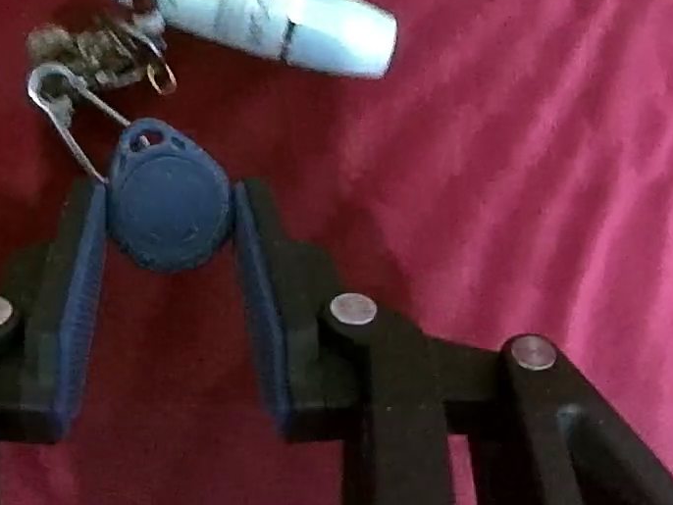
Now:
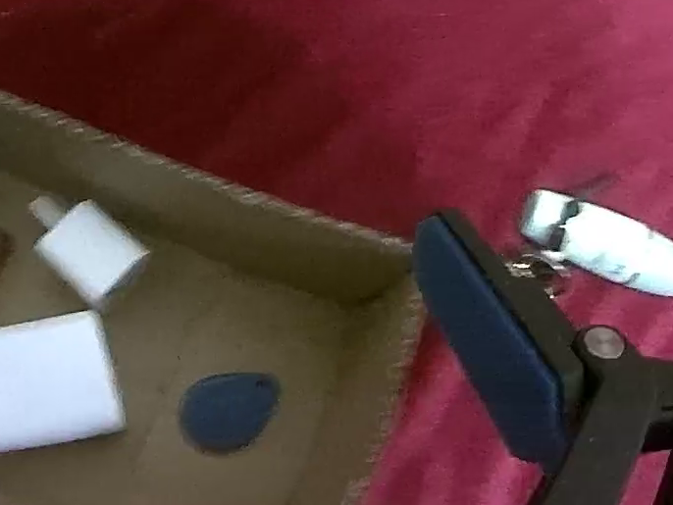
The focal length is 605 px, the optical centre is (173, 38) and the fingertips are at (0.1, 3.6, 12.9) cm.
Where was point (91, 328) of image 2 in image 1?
out of view
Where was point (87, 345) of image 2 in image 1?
out of view
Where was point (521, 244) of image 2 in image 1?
[122, 15]
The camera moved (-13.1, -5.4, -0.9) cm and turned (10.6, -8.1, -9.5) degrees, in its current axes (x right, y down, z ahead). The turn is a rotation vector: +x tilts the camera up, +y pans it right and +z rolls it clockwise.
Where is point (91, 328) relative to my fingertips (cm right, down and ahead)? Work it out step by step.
Same point in image 1: out of view, so can't triangulate
Estimated depth ≈ 17.6 cm
Right of the camera ≈ -2.6 cm
Down from the camera ≈ 9.2 cm
Offset = (right, down, depth) - fingertips = (-2.6, 9.2, 17.6) - (0.1, 3.6, 12.9) = (-2.7, 5.6, 4.7) cm
Between the fingers? no
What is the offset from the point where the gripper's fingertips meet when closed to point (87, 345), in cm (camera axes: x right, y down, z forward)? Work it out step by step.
Same point in image 1: out of view, so can't triangulate
Estimated depth ≈ 17.2 cm
Right of the camera ≈ -2.7 cm
Down from the camera ≈ 9.7 cm
Offset = (right, down, depth) - fingertips = (-2.7, 9.7, 17.2) - (0.1, 3.6, 12.9) = (-2.8, 6.1, 4.3) cm
Between the fingers? no
